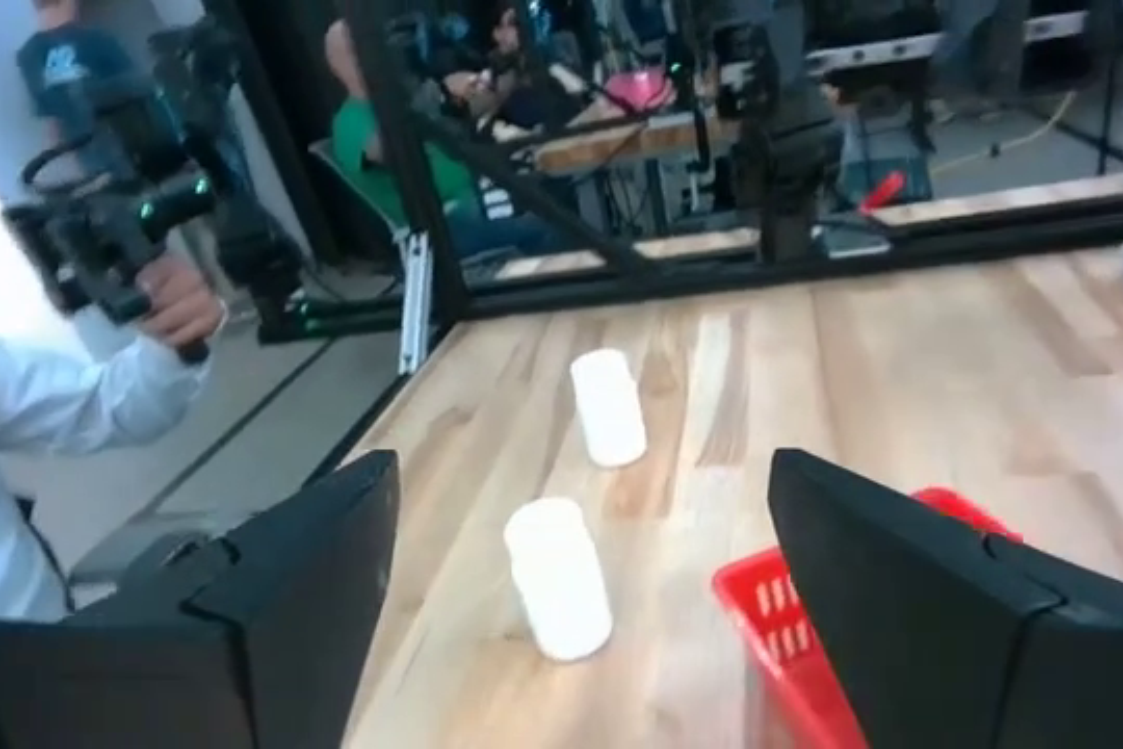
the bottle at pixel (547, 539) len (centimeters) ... 7.9
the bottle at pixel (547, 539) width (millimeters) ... 40
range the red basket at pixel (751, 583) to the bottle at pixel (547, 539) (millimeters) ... 88
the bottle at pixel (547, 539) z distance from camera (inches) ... 11.9
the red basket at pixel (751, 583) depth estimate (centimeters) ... 27.9
